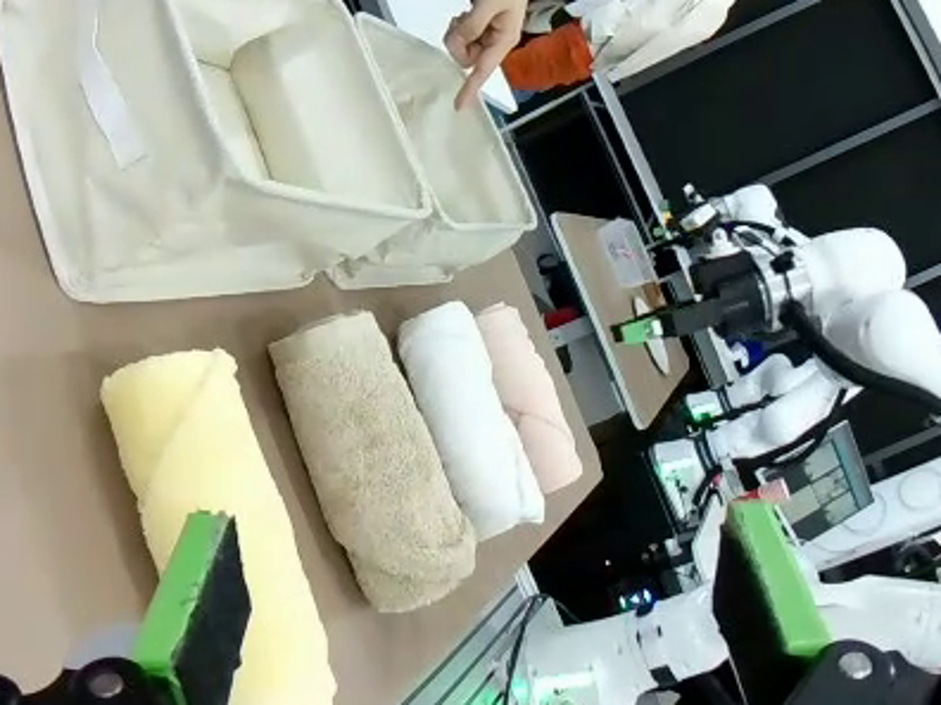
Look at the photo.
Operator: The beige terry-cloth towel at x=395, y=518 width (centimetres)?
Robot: 8.6cm
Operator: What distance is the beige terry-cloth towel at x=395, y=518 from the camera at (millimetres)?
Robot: 558mm
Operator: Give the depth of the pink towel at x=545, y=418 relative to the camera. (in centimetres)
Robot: 95.3cm
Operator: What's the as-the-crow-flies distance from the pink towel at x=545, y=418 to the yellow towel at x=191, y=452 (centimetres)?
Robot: 58.5cm
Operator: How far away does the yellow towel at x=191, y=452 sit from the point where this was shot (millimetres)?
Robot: 416mm
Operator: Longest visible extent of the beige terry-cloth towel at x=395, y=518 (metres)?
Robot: 0.205m
